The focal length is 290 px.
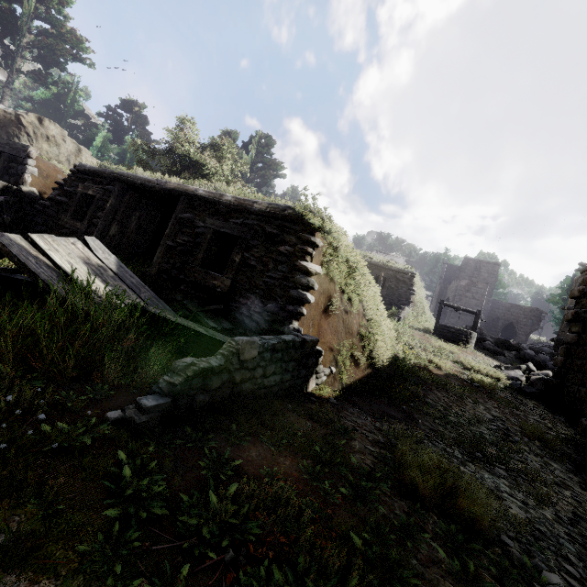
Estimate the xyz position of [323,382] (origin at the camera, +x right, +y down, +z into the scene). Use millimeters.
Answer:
(534, 1586, 5258)

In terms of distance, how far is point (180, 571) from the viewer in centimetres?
146

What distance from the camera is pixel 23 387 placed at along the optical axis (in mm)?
2148

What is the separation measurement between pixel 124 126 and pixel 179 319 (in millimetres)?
42541

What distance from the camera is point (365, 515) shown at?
239cm

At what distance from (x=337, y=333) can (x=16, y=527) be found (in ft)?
16.7

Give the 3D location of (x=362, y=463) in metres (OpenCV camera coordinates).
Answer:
(0.76, 1.87, 3.22)

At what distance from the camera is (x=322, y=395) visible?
487 cm

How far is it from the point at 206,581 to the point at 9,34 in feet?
133

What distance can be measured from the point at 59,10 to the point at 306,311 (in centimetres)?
3939

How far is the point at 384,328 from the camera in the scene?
858 cm

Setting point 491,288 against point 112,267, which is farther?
point 491,288

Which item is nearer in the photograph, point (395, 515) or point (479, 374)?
point (395, 515)

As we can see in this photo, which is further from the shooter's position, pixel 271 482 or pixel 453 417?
pixel 453 417

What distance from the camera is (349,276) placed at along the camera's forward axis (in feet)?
21.9

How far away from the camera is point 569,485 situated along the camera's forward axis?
17.2 ft

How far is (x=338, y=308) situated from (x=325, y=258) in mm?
1123

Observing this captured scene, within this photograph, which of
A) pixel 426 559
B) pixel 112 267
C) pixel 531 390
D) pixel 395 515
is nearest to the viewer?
pixel 426 559

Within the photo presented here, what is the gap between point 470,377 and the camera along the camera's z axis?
9.88 metres

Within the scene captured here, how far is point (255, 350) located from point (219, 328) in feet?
5.71

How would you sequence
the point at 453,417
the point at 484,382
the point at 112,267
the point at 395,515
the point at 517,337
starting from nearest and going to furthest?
the point at 395,515
the point at 112,267
the point at 453,417
the point at 484,382
the point at 517,337

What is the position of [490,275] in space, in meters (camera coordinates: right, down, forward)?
(24.65, -2.24, 36.78)

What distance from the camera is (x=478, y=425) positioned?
21.8ft
